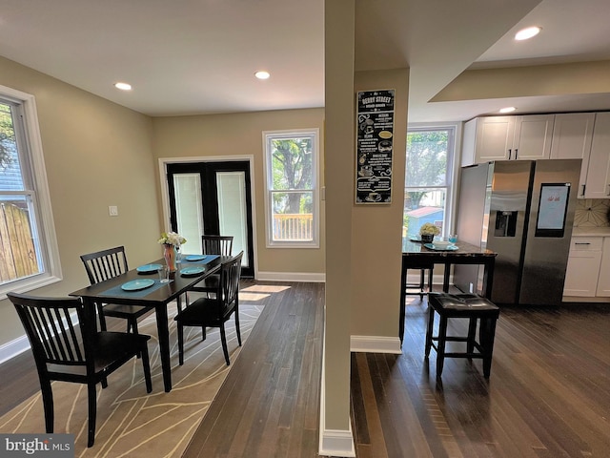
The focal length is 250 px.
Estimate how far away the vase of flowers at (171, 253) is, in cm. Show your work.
Opposite edges: (172, 231), (172, 272)
Real span ≈ 38.2 cm
Span in the image = 272 - 231 = 41 px
Depth = focal length · real span / span in the image = 250 · 38.2 / 41 = 232.9 cm
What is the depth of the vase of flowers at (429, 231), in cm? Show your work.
Opposite edges: (429, 222), (429, 243)
Real span ≈ 21.9 cm
Span in the image = 243 - 222 = 21 px
Depth = focal length · real span / span in the image = 250 · 21.9 / 21 = 260.7 cm
